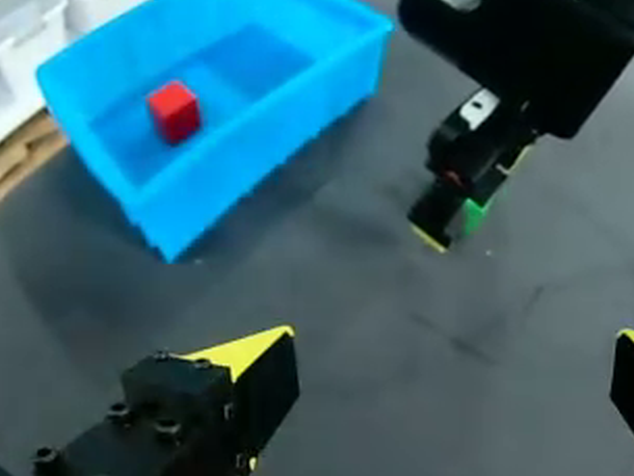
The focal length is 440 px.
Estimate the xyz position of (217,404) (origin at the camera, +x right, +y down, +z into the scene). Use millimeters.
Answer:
(-21, 31, 79)

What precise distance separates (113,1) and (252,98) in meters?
1.195

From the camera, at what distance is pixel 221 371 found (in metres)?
0.086

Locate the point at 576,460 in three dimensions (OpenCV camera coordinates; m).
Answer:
(0.137, 0.138, 0.201)

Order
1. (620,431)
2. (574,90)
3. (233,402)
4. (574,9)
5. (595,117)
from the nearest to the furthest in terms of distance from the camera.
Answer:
(233,402) → (574,9) → (574,90) → (620,431) → (595,117)

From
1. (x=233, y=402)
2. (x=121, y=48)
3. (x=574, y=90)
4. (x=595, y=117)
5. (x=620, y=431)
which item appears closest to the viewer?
(x=233, y=402)

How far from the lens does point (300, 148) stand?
0.318 m

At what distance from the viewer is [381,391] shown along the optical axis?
23.0cm

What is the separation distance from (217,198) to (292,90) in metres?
0.080

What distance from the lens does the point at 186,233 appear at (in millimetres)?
265

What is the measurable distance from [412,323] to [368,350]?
1.24 inches

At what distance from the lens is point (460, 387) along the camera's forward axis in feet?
0.754

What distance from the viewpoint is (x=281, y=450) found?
0.696ft

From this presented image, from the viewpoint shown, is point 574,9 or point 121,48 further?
point 121,48

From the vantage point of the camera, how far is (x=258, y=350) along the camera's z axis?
0.102 m

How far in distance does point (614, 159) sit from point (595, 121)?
5.1cm

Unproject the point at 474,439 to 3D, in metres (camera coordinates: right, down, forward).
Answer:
(0.078, 0.114, 0.214)

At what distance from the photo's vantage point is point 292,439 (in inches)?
8.48

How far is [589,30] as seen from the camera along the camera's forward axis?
0.117m

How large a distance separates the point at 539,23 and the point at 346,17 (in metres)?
0.211

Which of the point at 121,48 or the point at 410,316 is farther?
the point at 121,48

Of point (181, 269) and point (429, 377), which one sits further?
point (181, 269)

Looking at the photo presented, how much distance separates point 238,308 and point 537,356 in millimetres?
180
